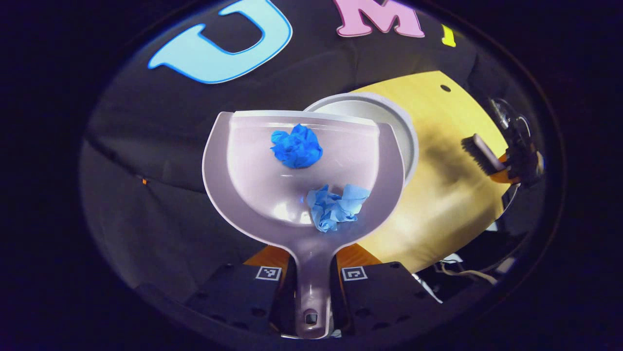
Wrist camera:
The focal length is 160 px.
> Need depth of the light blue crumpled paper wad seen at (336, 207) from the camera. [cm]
14.1 centimeters
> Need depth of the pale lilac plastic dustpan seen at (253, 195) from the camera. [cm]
14.6 centimeters
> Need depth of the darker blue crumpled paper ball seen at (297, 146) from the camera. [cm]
15.0 centimeters
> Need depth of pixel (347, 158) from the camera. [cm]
16.5 centimeters
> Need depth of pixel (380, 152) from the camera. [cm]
16.8 centimeters
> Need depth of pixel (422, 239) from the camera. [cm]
29.2 centimeters
